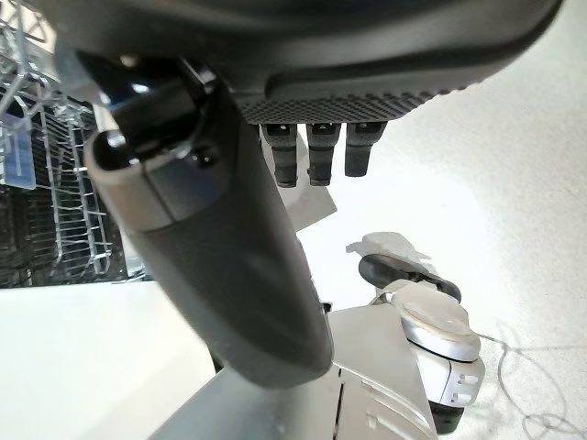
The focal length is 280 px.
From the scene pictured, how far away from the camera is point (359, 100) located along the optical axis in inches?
2.85

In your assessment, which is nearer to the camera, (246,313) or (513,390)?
(246,313)

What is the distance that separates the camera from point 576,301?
1.706 ft

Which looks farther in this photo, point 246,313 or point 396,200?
point 396,200

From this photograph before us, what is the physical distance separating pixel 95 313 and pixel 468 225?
0.773 metres

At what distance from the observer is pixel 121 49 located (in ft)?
0.155

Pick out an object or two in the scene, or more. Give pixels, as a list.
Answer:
- dishwasher rack (46,164)

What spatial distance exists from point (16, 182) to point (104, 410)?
44.0 cm

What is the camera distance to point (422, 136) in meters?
0.656

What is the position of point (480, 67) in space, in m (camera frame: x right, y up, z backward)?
(0.039, 0.033, -0.056)

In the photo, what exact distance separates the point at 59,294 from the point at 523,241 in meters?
0.889

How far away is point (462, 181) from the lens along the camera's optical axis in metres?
0.612

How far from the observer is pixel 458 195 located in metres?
0.611

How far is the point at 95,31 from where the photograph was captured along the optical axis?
0.145 ft

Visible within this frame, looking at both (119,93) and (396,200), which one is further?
(396,200)

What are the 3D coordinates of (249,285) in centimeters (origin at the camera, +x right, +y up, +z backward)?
(-1.1, -1.4, -7.0)

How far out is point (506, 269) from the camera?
0.566 meters

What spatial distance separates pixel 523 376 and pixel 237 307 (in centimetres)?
72.6
